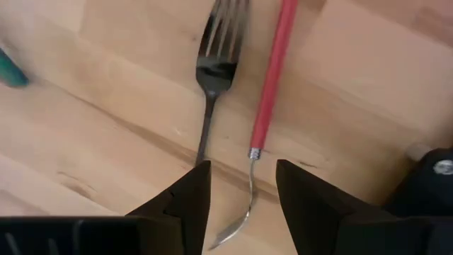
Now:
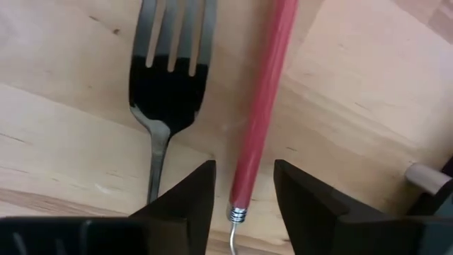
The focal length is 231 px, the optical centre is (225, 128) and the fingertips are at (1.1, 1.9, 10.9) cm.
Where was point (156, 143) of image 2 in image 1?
[208, 103]
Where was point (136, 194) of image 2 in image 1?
[195, 136]
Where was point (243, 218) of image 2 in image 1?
[259, 156]
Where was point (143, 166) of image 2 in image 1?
[199, 118]
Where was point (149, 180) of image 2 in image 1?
[203, 127]
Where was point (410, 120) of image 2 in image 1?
[405, 105]
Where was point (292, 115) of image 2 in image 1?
[300, 92]
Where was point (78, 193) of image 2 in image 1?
[165, 132]
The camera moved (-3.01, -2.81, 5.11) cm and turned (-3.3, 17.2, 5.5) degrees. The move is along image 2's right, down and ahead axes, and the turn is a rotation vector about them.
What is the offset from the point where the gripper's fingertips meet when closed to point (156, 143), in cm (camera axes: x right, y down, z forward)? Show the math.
Match in image 1: (208, 103)
Lens distortion: small
Corrected for the turn = (208, 103) rotated by (3.3, -17.2, -5.5) degrees = (131, 92)
Shift in y = 92 − 143 = -51 px
Pixels from centre = 92 − 128 = -36 px
Depth = (focal length × move down − pixels from centre × move ahead) ÷ shift = (231 × (-2.81) − (-36) × 5.11) ÷ (-51) = (-649.11 − (-183.96)) ÷ (-51) = -465.15 ÷ (-51) = 9.1 cm
Right of the camera = (x − centre x) × depth ÷ focal length = (156 − 225) × 9.1 ÷ 231 = -2.7 cm
Down from the camera = (y − centre y) × depth ÷ focal length = (143 − 128) × 9.1 ÷ 231 = 0.6 cm
From the fingertips = (right, down, depth) − fingertips = (-2.7, 0.6, 9.1) − (1.1, 1.9, 10.9) = (-3.8, -1.3, -1.8) cm
Between the fingers? no
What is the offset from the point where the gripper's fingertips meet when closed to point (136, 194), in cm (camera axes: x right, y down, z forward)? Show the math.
Match in image 1: (195, 136)
Lens distortion: small
Corrected for the turn = (195, 136) rotated by (3.3, -17.2, -5.5) degrees = (120, 129)
Shift in y = 129 − 194 = -65 px
Pixels from centre = 129 − 128 = 1 px
Depth = (focal length × move down − pixels from centre × move ahead) ÷ shift = (231 × (-2.81) − 1 × 5.11) ÷ (-65) = (-649.11 − 5.11) ÷ (-65) = -654.22 ÷ (-65) = 10.1 cm
Right of the camera = (x − centre x) × depth ÷ focal length = (136 − 225) × 10.1 ÷ 231 = -3.9 cm
Down from the camera = (y − centre y) × depth ÷ focal length = (194 − 128) × 10.1 ÷ 231 = 2.9 cm
From the fingertips = (right, down, depth) − fingertips = (-3.9, 2.9, 10.1) − (1.1, 1.9, 10.9) = (-5.0, 1.0, -0.8) cm
Between the fingers? maybe
